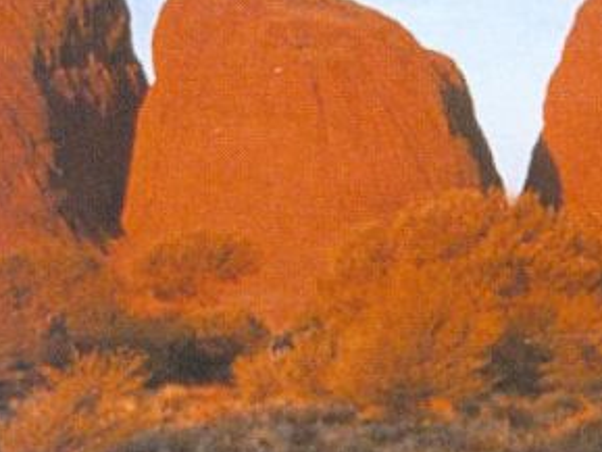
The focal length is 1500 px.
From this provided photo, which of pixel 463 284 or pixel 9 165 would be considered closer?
pixel 463 284

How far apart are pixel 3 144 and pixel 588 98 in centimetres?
1560

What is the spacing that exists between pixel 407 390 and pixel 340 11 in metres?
27.3

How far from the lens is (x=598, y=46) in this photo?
1639 inches

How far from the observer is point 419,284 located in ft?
62.8

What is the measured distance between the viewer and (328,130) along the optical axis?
1510 inches

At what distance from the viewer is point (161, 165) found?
38708mm

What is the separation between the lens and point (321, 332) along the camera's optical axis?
21858 mm

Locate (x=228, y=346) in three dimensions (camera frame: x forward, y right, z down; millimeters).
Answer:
(24974, -1223, 2012)

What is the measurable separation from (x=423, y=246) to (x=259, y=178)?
1533 cm

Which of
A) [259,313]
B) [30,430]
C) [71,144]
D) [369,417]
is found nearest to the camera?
[30,430]

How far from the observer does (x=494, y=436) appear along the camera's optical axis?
1241cm

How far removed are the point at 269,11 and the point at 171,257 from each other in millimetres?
11657

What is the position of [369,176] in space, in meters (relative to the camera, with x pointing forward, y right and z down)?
(37.89, 1.70, -1.26)

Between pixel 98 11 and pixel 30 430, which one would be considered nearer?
pixel 30 430

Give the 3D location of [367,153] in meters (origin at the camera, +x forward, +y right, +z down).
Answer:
(38.22, 1.67, -1.85)

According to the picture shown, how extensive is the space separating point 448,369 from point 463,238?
5759 mm

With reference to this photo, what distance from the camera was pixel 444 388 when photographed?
54.8 feet

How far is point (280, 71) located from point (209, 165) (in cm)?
345

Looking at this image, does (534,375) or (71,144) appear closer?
(534,375)

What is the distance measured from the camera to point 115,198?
131 ft

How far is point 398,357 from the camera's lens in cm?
1688

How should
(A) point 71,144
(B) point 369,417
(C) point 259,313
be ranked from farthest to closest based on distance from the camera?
(A) point 71,144, (C) point 259,313, (B) point 369,417
